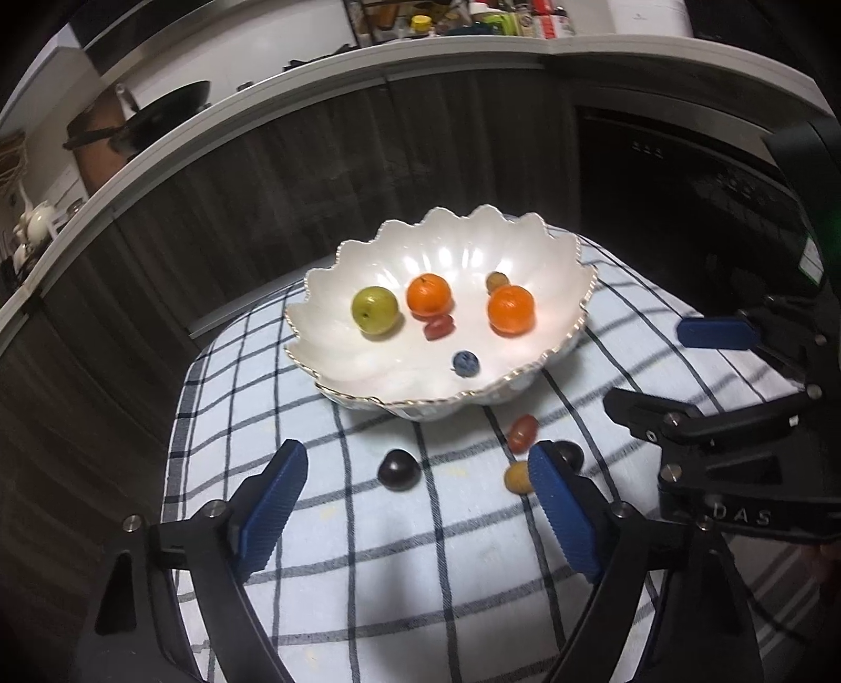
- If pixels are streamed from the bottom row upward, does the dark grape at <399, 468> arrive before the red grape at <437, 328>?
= yes
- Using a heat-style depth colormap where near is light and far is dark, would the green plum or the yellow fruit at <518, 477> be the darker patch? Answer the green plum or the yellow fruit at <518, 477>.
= the green plum
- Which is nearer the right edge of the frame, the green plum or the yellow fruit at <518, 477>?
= the yellow fruit
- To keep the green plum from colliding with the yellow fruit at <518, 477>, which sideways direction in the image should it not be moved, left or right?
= right
